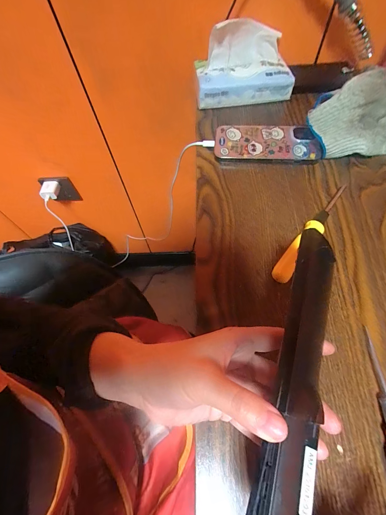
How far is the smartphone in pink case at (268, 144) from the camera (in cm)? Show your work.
Opposite edges: (214, 141), (320, 144)
Actual span ≈ 14.9 cm
Span in the image = √((320 − 214)² + (144 − 141)²) = 106 px
Focal length ≈ 240 px
Distance from the camera = focal length × actual span / span in the image = 240 × 14.9 / 106 = 33.7 cm
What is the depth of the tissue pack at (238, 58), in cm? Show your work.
Opposite edges: (196, 76), (294, 76)
Actual span ≈ 14.6 cm
Span in the image = 294 − 196 = 98 px
Distance from the camera = focal length × actual span / span in the image = 240 × 14.6 / 98 = 35.8 cm
